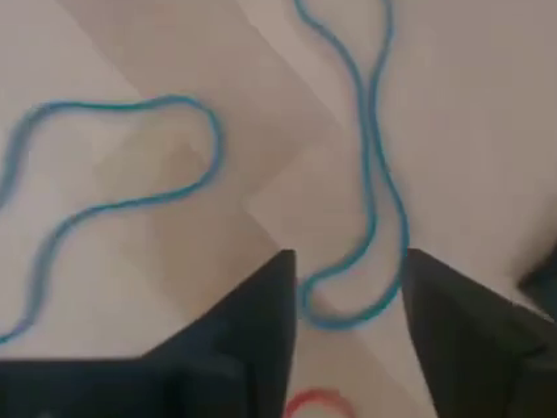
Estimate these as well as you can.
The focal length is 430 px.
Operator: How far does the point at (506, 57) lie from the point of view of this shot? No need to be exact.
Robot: Around 15 cm
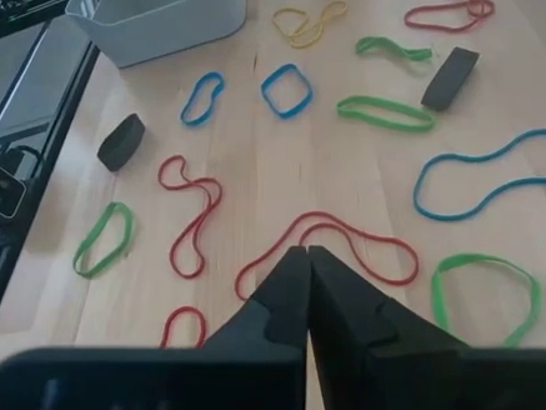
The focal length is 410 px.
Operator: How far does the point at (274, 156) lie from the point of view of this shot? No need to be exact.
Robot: Around 34 cm
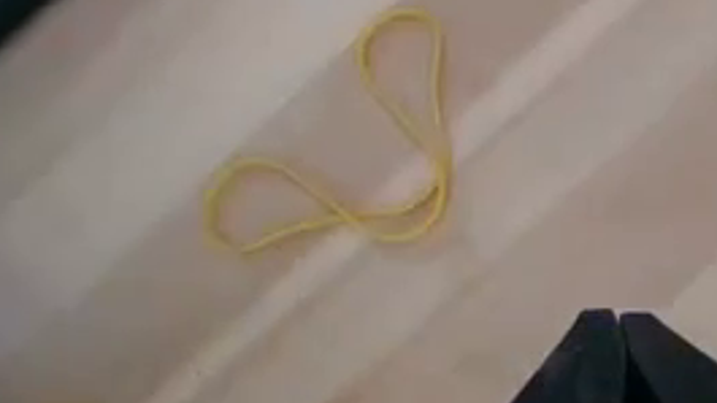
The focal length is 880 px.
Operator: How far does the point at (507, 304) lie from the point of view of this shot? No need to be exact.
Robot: Around 28 cm
